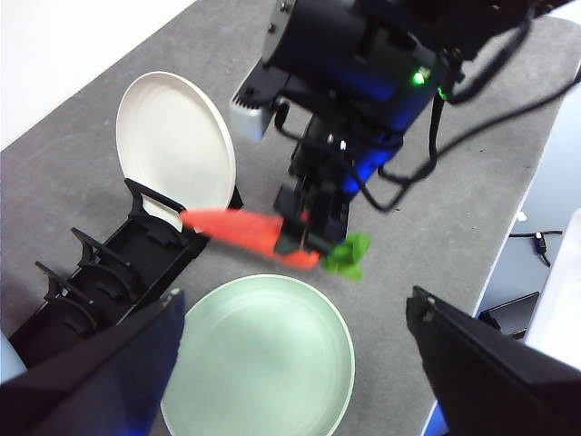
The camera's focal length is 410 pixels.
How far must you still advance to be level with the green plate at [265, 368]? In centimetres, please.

About 23.7 cm, forward only.

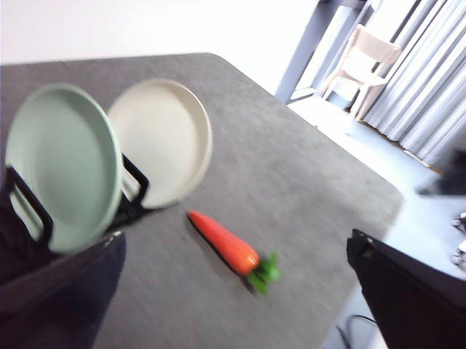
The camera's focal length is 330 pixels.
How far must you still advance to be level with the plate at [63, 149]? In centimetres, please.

About 29.9 cm, forward only.

